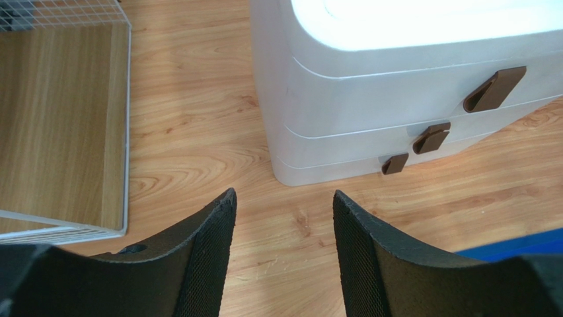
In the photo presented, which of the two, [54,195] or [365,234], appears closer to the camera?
[365,234]

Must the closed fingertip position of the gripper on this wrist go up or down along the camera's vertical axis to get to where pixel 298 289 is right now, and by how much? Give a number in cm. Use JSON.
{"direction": "down", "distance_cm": 12.6}

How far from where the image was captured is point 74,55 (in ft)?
1.257

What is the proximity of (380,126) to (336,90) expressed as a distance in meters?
0.077

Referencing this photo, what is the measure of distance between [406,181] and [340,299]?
6.66 inches

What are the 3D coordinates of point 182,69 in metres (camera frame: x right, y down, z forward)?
(-0.148, -0.131, 0.403)

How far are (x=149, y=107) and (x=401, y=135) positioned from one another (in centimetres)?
31.6

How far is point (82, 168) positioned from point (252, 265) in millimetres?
231

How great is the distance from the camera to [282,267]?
1.070ft

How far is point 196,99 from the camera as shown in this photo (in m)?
0.389

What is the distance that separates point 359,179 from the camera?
368mm

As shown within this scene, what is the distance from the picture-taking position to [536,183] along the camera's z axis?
0.386 metres

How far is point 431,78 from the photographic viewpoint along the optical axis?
16.2 centimetres

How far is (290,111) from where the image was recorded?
0.636ft

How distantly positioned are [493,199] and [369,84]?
1.078 feet

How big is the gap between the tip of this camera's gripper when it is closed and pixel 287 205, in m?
0.204

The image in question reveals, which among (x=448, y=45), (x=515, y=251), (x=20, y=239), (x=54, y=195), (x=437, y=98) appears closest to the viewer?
(x=448, y=45)

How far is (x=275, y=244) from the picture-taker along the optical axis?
13.16 inches

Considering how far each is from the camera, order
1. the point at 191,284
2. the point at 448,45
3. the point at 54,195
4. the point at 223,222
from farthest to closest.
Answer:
the point at 54,195 > the point at 448,45 > the point at 223,222 > the point at 191,284

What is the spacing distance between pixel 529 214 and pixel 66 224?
1.700ft

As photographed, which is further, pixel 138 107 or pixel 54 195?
pixel 138 107

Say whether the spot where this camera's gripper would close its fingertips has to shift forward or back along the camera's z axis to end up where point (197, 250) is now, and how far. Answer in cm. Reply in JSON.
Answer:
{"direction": "back", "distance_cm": 6.7}

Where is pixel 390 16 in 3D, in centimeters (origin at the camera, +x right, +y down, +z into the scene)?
(4.9, -6.9, 13.3)

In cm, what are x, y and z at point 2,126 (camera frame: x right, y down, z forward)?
(-34.6, -4.3, 34.4)

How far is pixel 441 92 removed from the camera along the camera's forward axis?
18.0cm

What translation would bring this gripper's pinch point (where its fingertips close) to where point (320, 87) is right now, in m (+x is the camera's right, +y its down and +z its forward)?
(0.020, -0.059, 0.006)

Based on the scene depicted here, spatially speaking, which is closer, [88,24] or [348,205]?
[348,205]
